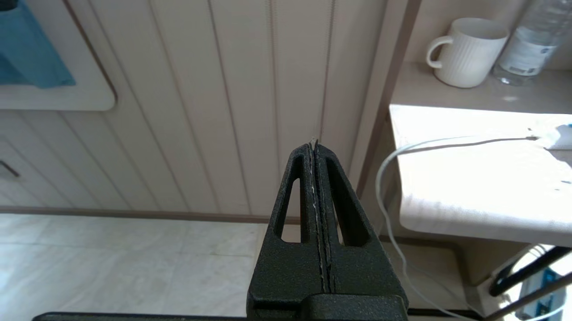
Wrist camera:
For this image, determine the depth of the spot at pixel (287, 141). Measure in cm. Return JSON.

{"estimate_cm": 84.5}

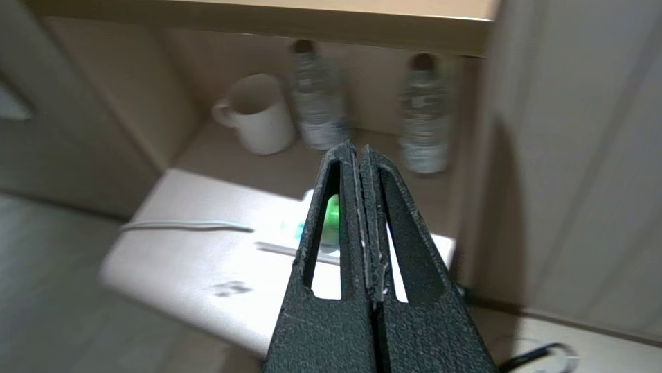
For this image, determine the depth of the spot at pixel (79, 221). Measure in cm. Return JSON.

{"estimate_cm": 171.2}

